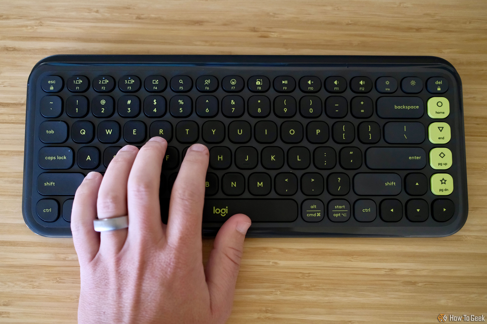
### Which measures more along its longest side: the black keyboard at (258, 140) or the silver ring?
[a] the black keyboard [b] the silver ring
a

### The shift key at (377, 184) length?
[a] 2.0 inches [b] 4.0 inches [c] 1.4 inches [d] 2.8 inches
c

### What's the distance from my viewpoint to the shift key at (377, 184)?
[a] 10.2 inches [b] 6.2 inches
a

